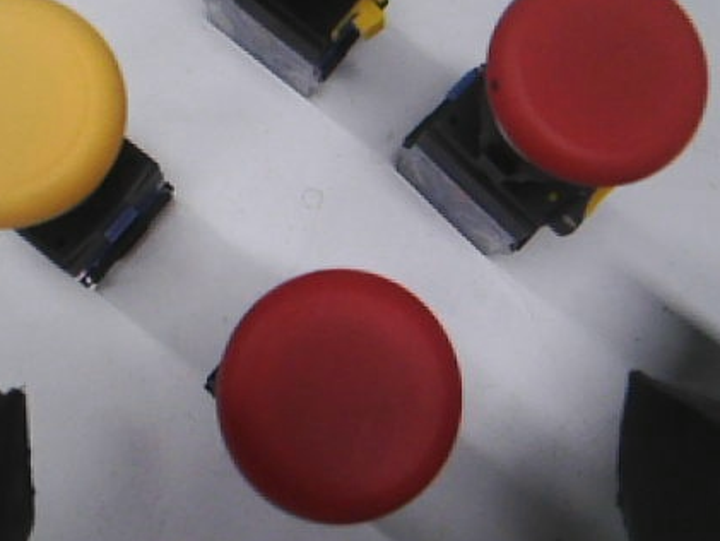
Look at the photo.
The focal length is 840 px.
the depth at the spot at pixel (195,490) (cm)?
About 19.4 cm from the camera.
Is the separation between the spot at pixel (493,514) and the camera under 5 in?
Nope.
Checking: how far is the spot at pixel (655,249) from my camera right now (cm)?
The camera is 22.0 cm from the spot at pixel (655,249).
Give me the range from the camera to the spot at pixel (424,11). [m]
Roughly 0.220 m.
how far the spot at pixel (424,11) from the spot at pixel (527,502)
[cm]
Straight line: 12.6 cm.
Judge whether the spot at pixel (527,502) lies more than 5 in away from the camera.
Yep.
